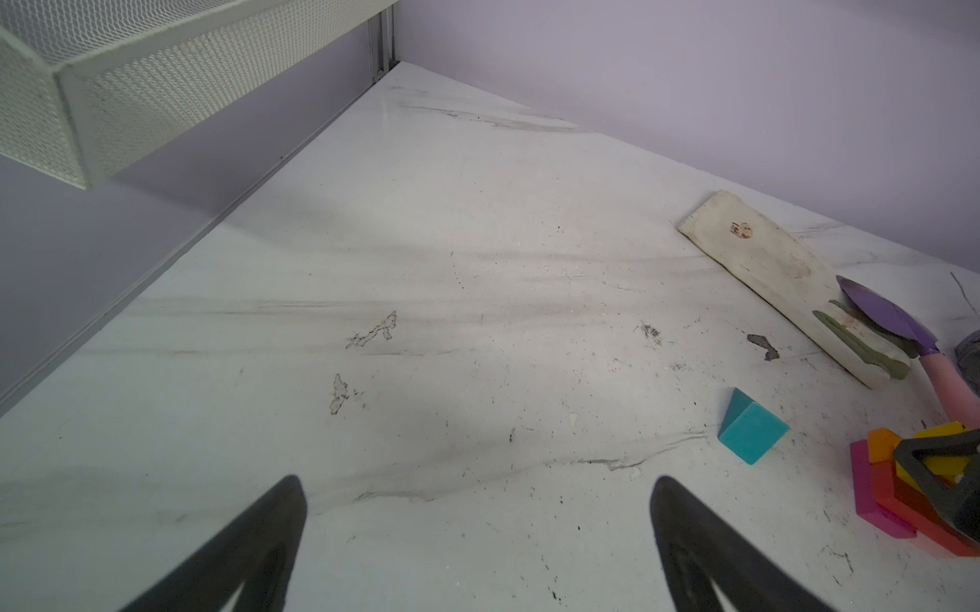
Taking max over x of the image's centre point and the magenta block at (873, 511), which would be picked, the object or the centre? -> the object
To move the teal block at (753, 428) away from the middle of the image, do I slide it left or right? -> right
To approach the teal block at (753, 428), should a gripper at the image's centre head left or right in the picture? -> right
